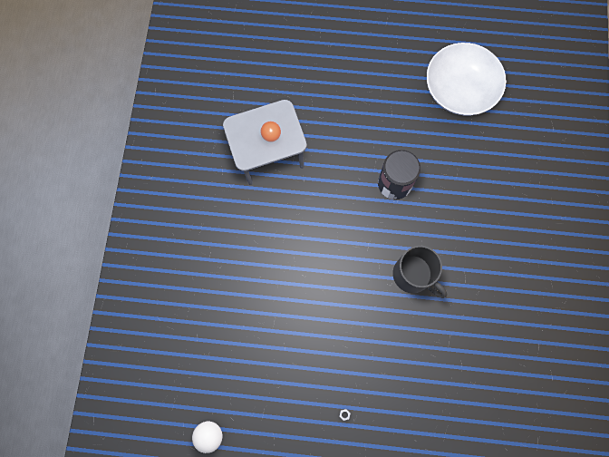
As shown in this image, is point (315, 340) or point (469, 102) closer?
point (315, 340)

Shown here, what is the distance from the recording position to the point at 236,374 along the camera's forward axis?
108.2cm

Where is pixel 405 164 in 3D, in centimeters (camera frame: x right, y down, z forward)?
(20.0, -12.7, 105.7)

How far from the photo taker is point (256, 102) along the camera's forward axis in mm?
1216

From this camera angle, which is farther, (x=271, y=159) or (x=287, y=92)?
(x=287, y=92)

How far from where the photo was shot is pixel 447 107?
1.181 m

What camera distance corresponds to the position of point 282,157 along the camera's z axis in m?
1.060

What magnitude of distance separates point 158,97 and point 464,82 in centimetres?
69.6

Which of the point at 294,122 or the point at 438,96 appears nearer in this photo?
the point at 294,122

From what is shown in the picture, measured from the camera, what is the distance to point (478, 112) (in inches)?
45.08

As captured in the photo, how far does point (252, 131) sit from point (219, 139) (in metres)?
0.150

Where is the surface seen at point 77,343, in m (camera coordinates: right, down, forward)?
(-0.755, 0.381, 1.798)

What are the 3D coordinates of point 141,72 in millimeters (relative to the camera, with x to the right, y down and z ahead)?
(-374, -360, 1240)

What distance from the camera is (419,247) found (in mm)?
1029

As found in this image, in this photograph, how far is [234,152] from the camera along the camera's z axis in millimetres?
1064

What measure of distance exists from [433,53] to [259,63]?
15.84 inches

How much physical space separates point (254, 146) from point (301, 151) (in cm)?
9.4

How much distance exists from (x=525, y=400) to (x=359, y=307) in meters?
0.373

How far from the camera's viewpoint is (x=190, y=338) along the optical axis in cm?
110.0

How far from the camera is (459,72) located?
121.5 cm

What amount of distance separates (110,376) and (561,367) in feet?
2.978
